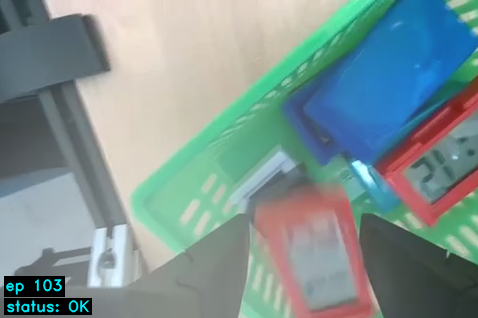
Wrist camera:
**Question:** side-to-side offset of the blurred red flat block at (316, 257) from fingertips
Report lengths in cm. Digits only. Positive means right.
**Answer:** 0.4

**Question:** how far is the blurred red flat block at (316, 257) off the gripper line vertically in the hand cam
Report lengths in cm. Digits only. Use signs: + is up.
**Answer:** -0.9

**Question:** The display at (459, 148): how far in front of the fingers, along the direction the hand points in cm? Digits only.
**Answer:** 2.7

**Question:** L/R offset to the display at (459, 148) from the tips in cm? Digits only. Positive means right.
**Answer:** 6.6

